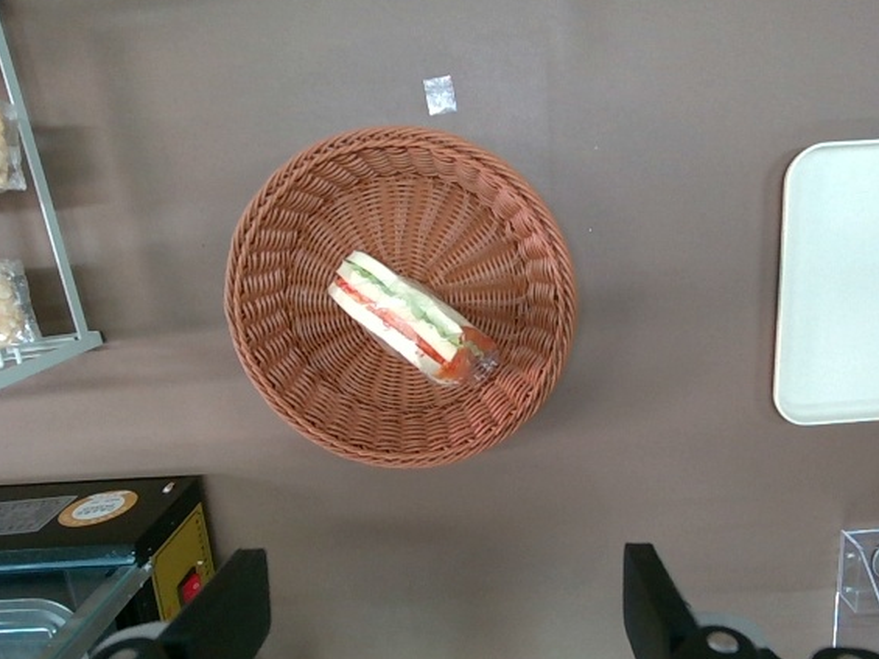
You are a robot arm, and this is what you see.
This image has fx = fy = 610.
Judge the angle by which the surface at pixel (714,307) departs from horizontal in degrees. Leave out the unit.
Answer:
0
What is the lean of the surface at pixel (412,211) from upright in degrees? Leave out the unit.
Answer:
87
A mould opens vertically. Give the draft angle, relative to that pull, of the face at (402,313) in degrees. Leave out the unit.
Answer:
57
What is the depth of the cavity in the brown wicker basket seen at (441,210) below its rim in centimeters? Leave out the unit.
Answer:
4.8
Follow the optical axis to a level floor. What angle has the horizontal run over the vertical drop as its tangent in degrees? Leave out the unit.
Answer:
14
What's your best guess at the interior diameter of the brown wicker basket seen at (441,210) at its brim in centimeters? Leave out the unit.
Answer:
27.5
